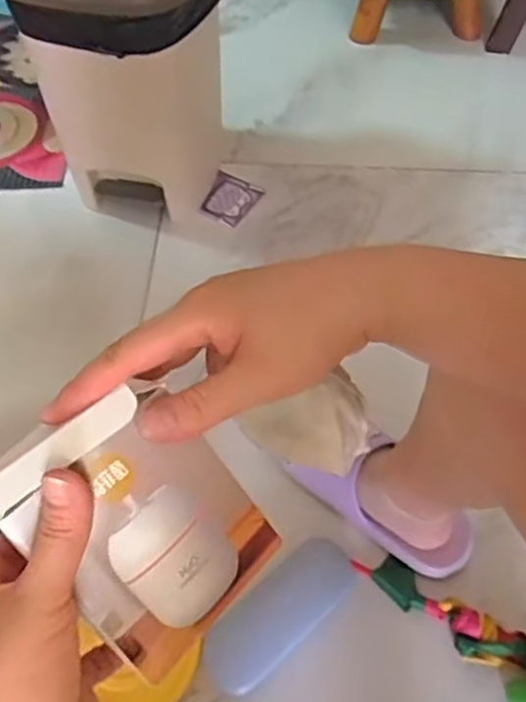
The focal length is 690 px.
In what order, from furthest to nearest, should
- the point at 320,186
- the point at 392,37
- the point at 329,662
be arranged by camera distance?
the point at 392,37 > the point at 320,186 > the point at 329,662

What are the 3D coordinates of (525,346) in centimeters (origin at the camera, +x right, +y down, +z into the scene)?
(11.1, -0.2, 28.6)

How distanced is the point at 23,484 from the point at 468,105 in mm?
1069

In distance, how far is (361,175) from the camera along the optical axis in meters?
1.03

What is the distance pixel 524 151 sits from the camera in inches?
43.78

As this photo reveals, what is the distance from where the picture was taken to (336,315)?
0.924 feet

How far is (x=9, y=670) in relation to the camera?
0.26 m

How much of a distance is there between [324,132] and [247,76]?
0.585 ft

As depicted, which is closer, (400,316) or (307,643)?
(400,316)

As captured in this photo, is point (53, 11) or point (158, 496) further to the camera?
point (53, 11)

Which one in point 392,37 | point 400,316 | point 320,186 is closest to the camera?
point 400,316

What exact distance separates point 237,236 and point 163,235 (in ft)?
0.34

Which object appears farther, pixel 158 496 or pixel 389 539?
pixel 389 539

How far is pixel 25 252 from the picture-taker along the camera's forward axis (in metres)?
0.98

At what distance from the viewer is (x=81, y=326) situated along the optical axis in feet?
3.00

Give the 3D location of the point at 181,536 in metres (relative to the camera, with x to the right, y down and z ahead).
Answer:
(-0.033, 0.076, 0.309)

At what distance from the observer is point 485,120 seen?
3.674ft

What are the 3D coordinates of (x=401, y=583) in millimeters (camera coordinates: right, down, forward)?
(139, 226, 715)

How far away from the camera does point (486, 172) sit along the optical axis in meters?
1.03

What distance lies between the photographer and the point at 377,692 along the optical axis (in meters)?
0.67

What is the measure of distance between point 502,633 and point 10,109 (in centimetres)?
102.2

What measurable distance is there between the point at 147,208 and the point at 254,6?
22.68 inches

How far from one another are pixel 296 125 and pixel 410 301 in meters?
0.90
